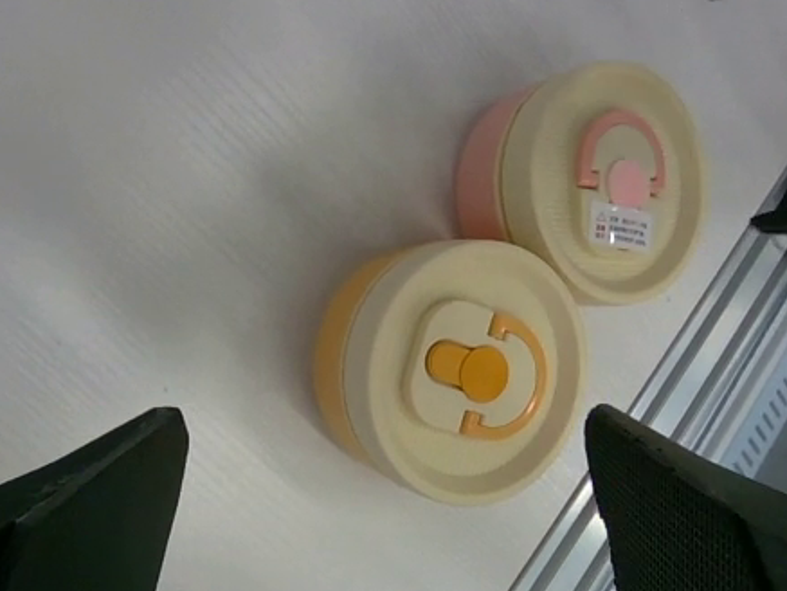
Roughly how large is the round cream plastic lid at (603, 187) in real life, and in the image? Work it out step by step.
Real size ≈ 11.1 cm
Edge pixels: (603, 63), (603, 301)
Size in pixels = 301 - 63 = 238 px
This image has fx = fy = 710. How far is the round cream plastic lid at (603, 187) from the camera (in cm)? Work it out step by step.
Distance = focal length × real size / size in pixels = 710 × 11.1 / 238 = 33.1 cm
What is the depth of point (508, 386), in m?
0.31
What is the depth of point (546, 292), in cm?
31.7
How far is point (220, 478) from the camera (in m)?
0.32
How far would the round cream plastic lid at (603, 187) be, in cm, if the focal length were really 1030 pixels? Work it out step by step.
Distance = focal length × real size / size in pixels = 1030 × 11.1 / 238 = 48.0 cm
